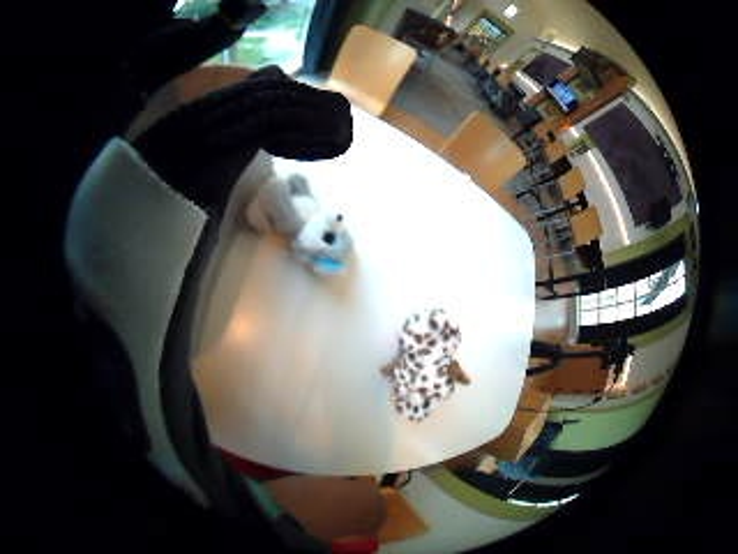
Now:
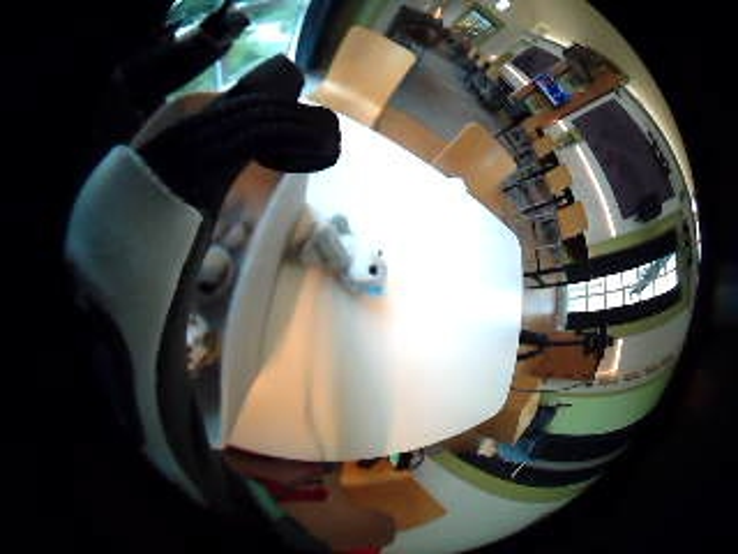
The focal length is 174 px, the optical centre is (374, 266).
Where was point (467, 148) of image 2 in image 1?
[472, 141]
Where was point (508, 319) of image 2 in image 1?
[520, 327]
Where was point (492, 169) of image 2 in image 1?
[500, 163]
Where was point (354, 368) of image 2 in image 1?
[313, 368]
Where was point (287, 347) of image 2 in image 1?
[236, 330]
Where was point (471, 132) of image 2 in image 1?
[475, 123]
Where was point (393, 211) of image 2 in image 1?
[377, 188]
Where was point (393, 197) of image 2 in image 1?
[378, 174]
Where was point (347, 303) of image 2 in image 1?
[309, 287]
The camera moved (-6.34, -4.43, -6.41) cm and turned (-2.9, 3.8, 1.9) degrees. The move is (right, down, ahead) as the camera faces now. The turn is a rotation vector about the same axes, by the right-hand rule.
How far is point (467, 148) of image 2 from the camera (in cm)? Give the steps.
Same point in image 1: (472, 141)
Lens distortion: too large to triangulate
Estimated depth ≈ 66.4 cm
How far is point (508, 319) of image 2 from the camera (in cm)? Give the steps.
Same point in image 1: (520, 327)
Lens distortion: too large to triangulate
Estimated depth ≈ 50.5 cm
